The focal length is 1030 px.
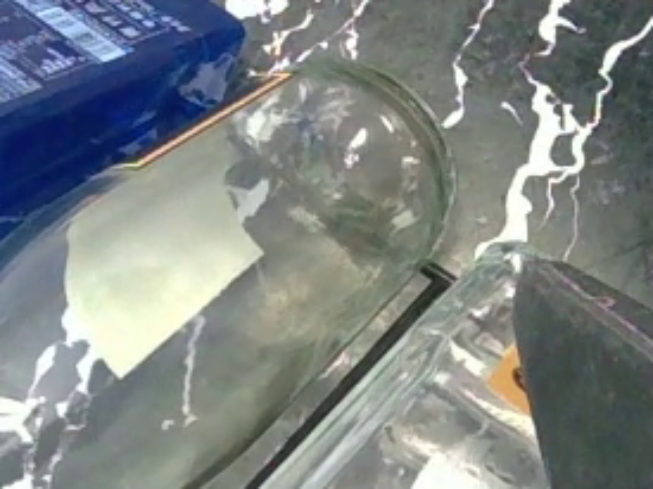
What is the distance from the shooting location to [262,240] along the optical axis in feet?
0.911

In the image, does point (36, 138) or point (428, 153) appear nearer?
point (36, 138)

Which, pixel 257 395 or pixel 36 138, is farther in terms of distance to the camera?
pixel 36 138

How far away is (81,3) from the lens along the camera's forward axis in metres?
0.328

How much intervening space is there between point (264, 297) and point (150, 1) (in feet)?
0.434

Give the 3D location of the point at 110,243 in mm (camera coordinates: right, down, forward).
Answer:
(-52, 0, 246)

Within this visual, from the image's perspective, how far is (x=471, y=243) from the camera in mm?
379

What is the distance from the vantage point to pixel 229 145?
0.917 ft

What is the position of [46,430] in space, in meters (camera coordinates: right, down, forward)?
(-0.064, 0.042, 0.232)

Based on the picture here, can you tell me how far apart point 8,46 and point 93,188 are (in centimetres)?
6.5

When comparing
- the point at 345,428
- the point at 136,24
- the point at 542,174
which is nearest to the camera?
the point at 345,428

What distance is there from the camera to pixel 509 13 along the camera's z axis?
0.395 m

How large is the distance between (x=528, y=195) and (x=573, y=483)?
0.849 ft

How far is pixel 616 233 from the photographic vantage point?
14.77 inches

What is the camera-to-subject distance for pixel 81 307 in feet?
0.784

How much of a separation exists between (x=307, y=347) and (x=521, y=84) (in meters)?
0.160

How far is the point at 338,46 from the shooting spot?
1.308ft

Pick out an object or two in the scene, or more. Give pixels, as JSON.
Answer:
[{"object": "clear bottles", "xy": [181, 257]}]
